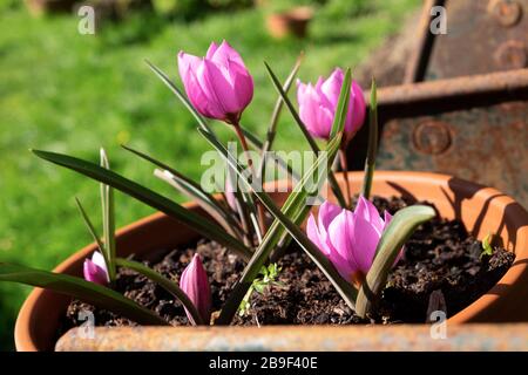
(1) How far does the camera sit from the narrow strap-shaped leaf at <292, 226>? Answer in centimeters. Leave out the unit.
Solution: 78
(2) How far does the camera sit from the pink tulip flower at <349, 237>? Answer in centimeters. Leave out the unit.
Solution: 78
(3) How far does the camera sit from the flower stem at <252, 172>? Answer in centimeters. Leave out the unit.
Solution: 88
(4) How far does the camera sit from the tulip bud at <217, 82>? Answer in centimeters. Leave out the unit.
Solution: 85
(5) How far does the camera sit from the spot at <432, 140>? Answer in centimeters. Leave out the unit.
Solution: 116
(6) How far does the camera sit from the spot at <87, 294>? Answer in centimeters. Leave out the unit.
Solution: 77
